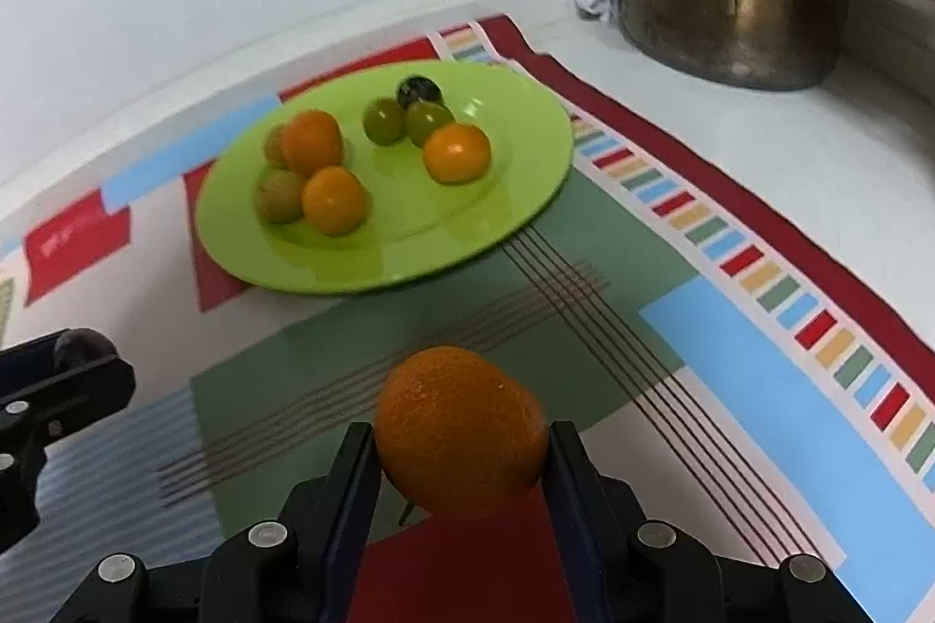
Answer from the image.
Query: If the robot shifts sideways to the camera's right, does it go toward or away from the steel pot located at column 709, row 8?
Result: toward
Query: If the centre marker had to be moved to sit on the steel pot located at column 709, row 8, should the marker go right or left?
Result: right
